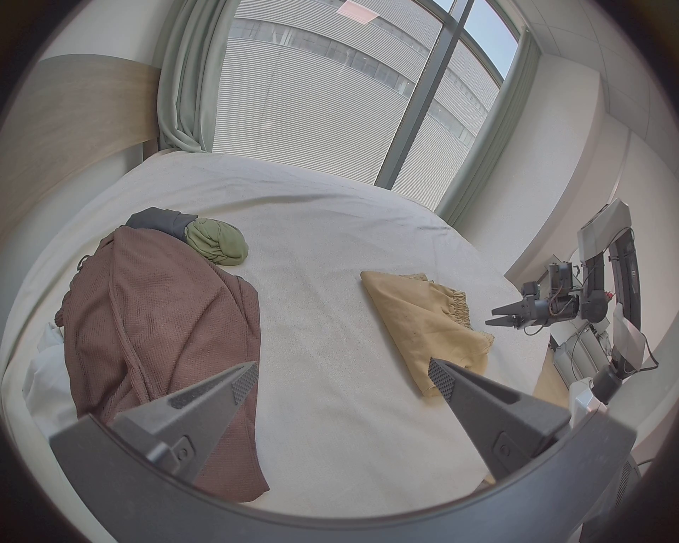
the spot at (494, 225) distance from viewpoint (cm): 150.9
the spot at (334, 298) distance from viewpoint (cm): 33.1
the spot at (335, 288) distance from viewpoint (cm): 34.9
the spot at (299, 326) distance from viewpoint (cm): 26.7
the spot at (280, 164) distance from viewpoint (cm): 95.5
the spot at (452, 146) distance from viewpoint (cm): 128.9
